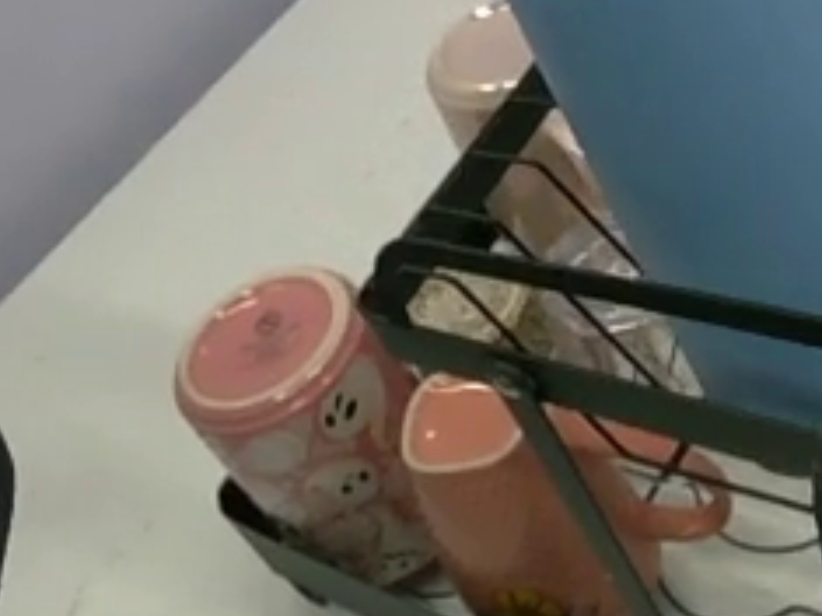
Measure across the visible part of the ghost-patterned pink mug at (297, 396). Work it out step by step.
True span ~ 14.2 cm
Edges: (231, 295), (415, 576)
Span in pixels = sqrt((415 - 231)**2 + (576 - 295)**2) = 336 px
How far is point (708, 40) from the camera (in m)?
0.277
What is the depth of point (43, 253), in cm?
99.5
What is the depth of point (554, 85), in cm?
30.2
